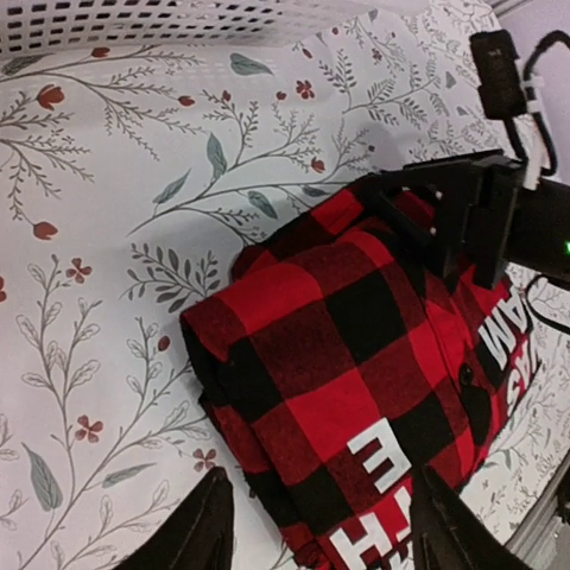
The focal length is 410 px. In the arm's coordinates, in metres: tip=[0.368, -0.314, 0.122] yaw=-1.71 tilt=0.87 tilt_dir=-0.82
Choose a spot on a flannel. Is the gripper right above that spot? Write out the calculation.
Flannel: at (346, 373)
Where the gripper would land: (180, 418)
Error right in the picture ≈ 0.064 m
Error up in the picture ≈ 0.025 m
Picture right, in the arm's axes = (cos(yaw), sin(yaw)) = (cos(-1.71), sin(-1.71)) = (-0.139, -0.990)
Picture up, in the arm's axes = (-sin(yaw), cos(yaw)) = (0.990, -0.139)
Move = error right × picture right + error up × picture up = 0.064 × (-0.139, -0.990) + 0.025 × (0.990, -0.139) = (0.016, -0.067) m
Goal = tip + move = (0.368, -0.314) + (0.016, -0.067) = (0.384, -0.381) m
Distance to move = √(0.016² + (-0.067)²) = 0.069 m
Lined up (within 0.02 m)? 0.069 ≥ 0.02, so no
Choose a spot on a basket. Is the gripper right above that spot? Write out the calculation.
Basket: at (56, 24)
Where the gripper would land: (180, 418)
Error right in the picture ≈ -0.094 m
Error up in the picture ≈ 0.173 m
Picture right, in the arm's axes = (cos(yaw), sin(yaw)) = (cos(-1.71), sin(-1.71)) = (-0.139, -0.990)
Picture up, in the arm's axes = (-sin(yaw), cos(yaw)) = (0.990, -0.139)
Move = error right × picture right + error up × picture up = -0.094 × (-0.139, -0.990) + 0.173 × (0.990, -0.139) = (0.184, 0.069) m
Goal = tip + move = (0.368, -0.314) + (0.184, 0.069) = (0.552, -0.245) m
Distance to move = √(0.184² + 0.069²) = 0.197 m
Lined up (within 0.02 m)? 0.197 ≥ 0.02, so no
